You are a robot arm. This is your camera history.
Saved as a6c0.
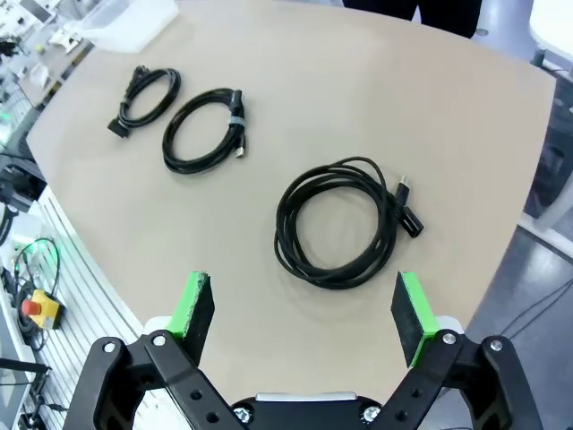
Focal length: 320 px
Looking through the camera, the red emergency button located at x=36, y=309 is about 23.1 inches away.
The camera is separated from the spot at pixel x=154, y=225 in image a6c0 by 17.2 inches.
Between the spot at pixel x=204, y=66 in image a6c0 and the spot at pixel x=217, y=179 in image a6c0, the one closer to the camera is the spot at pixel x=217, y=179 in image a6c0.
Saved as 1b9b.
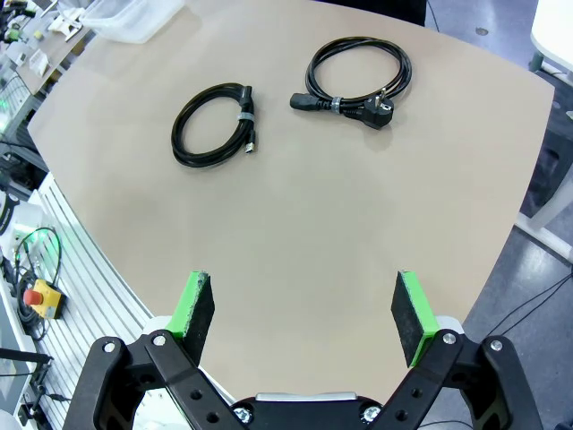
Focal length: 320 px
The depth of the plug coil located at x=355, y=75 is 17.1 inches.
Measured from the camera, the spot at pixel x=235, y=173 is 17.2 inches away.
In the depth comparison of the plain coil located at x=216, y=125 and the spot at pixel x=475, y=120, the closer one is the spot at pixel x=475, y=120.
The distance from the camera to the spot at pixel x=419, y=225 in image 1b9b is 13.4 inches.
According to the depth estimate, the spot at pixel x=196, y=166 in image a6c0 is 17.0 inches from the camera.
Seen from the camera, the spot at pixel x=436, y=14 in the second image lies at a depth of 60.4 inches.
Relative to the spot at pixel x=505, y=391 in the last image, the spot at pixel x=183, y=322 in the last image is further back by 1.4 inches.
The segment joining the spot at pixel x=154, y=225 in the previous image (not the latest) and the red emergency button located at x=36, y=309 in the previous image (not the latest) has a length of 19.0 inches.
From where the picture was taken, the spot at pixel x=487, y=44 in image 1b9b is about 53.9 inches away.
